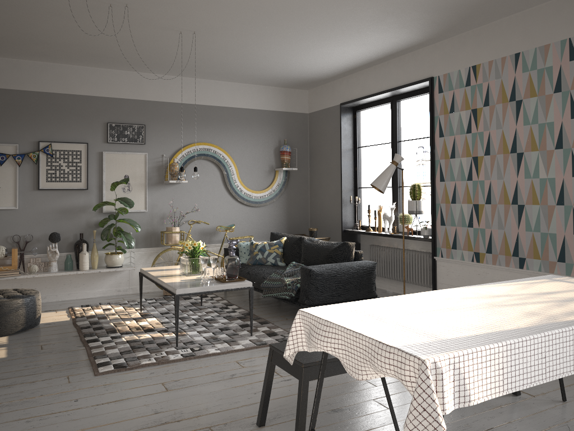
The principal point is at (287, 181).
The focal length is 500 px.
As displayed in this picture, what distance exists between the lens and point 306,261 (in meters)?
5.80

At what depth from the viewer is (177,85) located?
7.05 meters

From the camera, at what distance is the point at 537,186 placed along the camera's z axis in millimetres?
4495

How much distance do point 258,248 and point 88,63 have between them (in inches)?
126

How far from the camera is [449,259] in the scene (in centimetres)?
537

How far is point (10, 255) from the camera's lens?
19.7ft

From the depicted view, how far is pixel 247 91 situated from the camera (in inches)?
298

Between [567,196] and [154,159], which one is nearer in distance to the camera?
[567,196]

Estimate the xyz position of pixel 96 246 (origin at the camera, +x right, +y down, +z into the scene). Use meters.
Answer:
(-2.48, 0.85, 6.48)

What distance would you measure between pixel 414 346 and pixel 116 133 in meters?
5.74

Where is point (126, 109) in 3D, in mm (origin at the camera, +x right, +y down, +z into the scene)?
(-2164, -978, 6705)

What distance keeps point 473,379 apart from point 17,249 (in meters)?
5.77

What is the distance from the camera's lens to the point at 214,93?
731 centimetres

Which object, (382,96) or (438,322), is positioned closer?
(438,322)

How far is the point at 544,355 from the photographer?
6.02ft

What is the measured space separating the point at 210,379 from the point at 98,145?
13.2ft

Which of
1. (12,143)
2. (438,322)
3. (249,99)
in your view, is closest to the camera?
(438,322)

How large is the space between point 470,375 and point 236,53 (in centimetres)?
496

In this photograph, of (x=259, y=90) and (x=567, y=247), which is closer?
(x=567, y=247)

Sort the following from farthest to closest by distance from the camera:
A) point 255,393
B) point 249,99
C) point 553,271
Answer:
point 249,99, point 553,271, point 255,393

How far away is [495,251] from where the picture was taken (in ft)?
16.0

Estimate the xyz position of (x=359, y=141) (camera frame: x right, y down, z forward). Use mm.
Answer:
(1060, -590, 7243)

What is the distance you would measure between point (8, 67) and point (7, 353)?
3.56m
